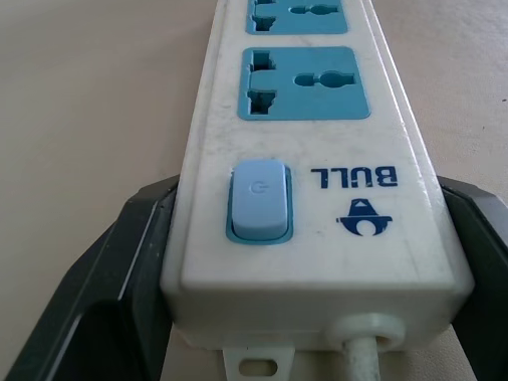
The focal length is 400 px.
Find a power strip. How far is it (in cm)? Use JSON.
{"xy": [313, 239], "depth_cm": 7.3}
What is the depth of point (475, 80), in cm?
16.0
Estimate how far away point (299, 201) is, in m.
0.078
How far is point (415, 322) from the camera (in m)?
0.074
